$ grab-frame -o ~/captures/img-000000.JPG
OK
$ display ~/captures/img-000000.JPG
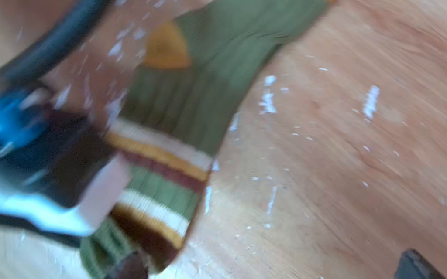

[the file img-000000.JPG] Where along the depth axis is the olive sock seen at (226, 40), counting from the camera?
It's roughly 257 millimeters from the lens.
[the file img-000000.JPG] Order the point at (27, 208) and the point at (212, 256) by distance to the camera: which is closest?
Pretty sure it's the point at (27, 208).
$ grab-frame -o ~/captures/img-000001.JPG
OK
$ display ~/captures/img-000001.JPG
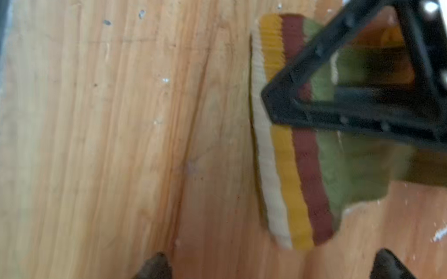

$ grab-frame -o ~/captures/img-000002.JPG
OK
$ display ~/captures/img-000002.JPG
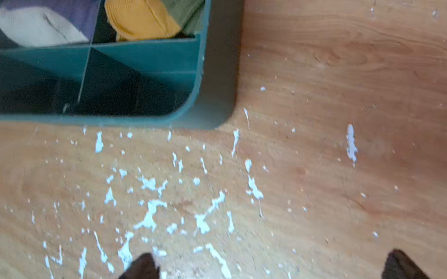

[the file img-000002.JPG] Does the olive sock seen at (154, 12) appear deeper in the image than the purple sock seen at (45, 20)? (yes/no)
No.
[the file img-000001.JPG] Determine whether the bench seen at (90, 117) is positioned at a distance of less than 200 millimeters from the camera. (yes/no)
Yes.
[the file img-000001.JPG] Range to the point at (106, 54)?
It's about 117 millimeters away.
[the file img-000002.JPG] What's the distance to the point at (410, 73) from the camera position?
That's 216 millimeters.
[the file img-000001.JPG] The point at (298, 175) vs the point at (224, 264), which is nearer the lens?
The closer one is the point at (298, 175).
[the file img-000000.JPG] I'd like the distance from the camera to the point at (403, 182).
I'd say 222 millimeters.
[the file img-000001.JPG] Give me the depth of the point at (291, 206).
The depth is 128 millimeters.
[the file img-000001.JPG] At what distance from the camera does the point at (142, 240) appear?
139 millimeters.
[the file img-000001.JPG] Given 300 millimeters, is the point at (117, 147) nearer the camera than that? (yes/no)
Yes.
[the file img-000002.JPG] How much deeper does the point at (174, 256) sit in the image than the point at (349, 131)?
Approximately 51 millimeters.
